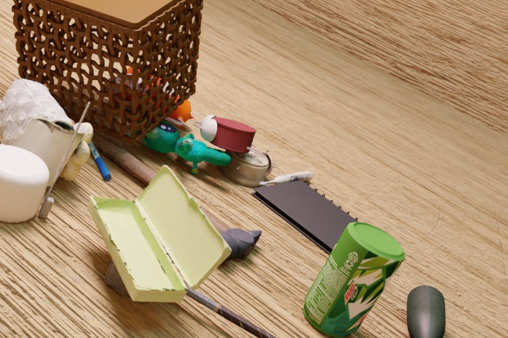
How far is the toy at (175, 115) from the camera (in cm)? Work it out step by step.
Edge pixels: (125, 72), (191, 110)
Actual span parallel to the image plane ≈ 14.9 cm
Apparent span = √((191 − 125)² + (110 − 72)²) = 76 px
Focal length ≈ 680 px
Depth = focal length × actual span / apparent span = 680 × 14.9 / 76 = 133.3 cm
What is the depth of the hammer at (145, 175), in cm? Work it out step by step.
Edge pixels: (92, 142), (257, 242)
Actual span parallel to the image plane ≈ 30.3 cm
Apparent span = √((257 − 92)² + (242 − 142)²) = 193 px
Depth = focal length × actual span / apparent span = 680 × 30.3 / 193 = 106.8 cm
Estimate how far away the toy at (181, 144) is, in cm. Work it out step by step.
Edge pixels: (154, 127), (225, 166)
Actual span parallel to the image plane ≈ 14.3 cm
Apparent span = √((225 − 154)² + (166 − 127)²) = 81 px
Depth = focal length × actual span / apparent span = 680 × 14.3 / 81 = 120.0 cm
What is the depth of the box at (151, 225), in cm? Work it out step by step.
Edge pixels: (147, 186), (195, 289)
Actual span parallel to the image plane ≈ 13.8 cm
Apparent span = √((195 − 147)² + (289 − 186)²) = 114 px
Depth = focal length × actual span / apparent span = 680 × 13.8 / 114 = 82.3 cm
